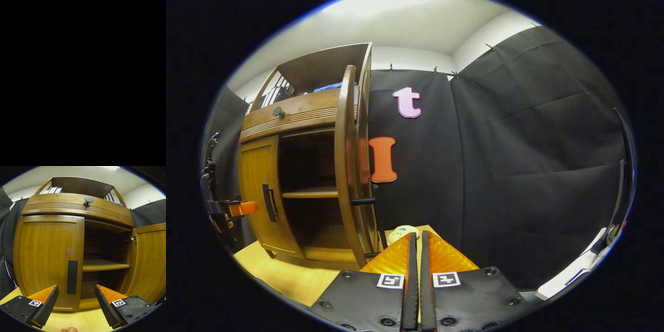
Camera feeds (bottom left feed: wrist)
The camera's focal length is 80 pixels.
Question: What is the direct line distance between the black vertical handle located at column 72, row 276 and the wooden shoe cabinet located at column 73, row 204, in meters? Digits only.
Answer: 0.310

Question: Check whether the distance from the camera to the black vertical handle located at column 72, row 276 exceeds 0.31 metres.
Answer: no

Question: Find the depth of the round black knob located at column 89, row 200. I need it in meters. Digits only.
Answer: 0.225

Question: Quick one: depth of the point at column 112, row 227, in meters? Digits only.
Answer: 0.336

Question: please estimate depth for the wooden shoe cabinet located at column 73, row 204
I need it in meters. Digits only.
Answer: 0.247

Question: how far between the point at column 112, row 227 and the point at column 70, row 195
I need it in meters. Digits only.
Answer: 0.273

